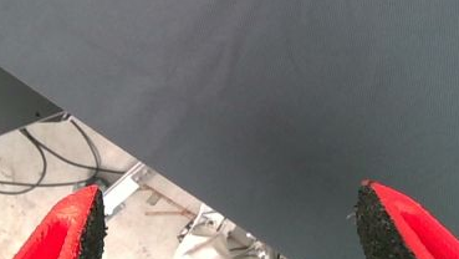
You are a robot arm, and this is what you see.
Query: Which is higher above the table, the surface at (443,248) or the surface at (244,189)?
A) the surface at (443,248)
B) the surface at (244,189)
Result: A
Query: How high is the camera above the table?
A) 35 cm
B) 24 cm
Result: B
